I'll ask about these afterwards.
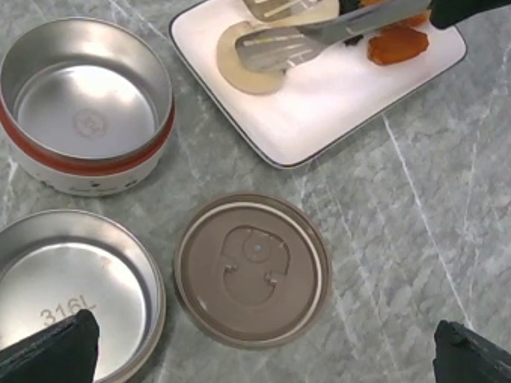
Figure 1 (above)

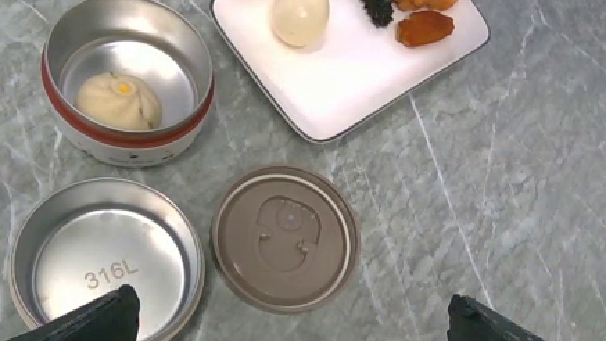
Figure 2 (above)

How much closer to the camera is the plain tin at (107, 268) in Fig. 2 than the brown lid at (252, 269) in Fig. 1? 64 mm
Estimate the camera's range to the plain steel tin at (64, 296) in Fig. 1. 385 mm
